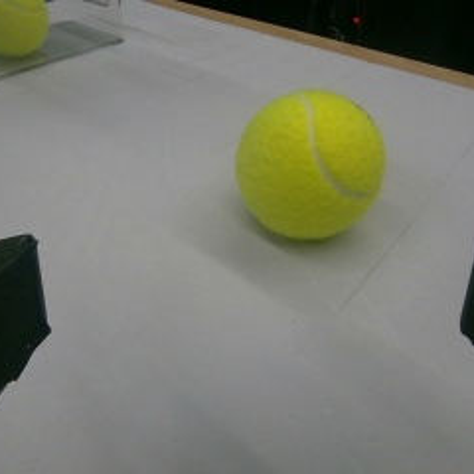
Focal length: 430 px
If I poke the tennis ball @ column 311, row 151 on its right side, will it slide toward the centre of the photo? yes
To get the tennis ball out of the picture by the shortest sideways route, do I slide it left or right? right
